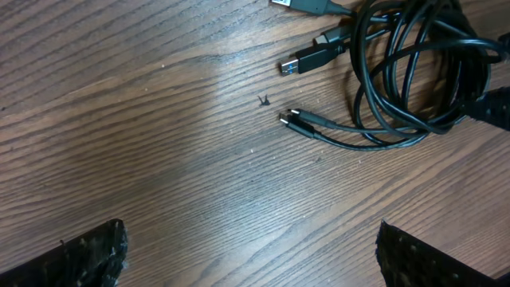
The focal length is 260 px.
lateral correction for the small plug at pixel <293, 119> (centimetres) = right by 2.9
lateral correction for the USB plug at pixel <307, 60> (centimetres) = right by 3.7
Fingers up or down in cam image for the USB plug at pixel <307, 60> = up
the small plug at pixel <293, 119> depth (centimetres) = 19.4
gripper advance to level with the USB plug at pixel <307, 60> (centimetres) = 12.0
